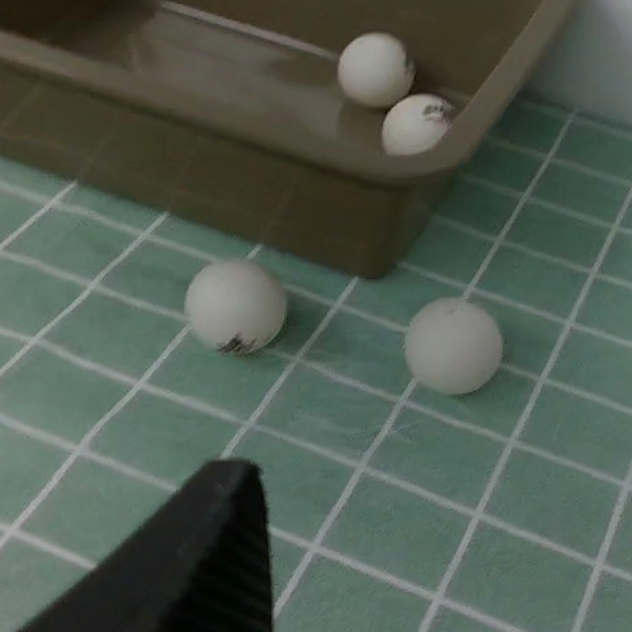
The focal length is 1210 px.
true width of the white ball @ <454, 344> (centimetres)	4.0
viewer distance to the white ball @ <454, 344> (centimetres)	48.2
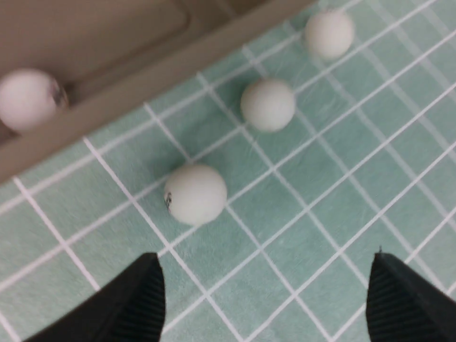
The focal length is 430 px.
viewer distance to the white ball @ <194, 188> (centimetres)	25.8
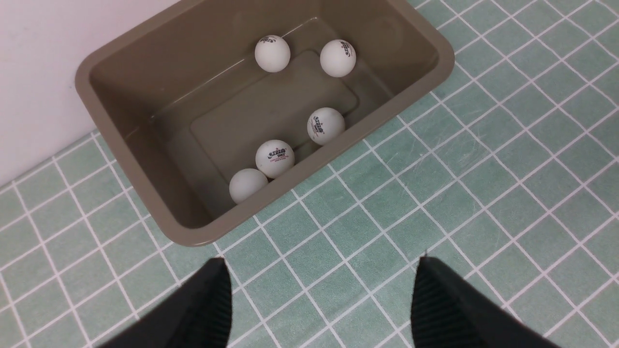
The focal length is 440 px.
viewer distance to the white ball @ <272, 52> (centimetres)	48.0
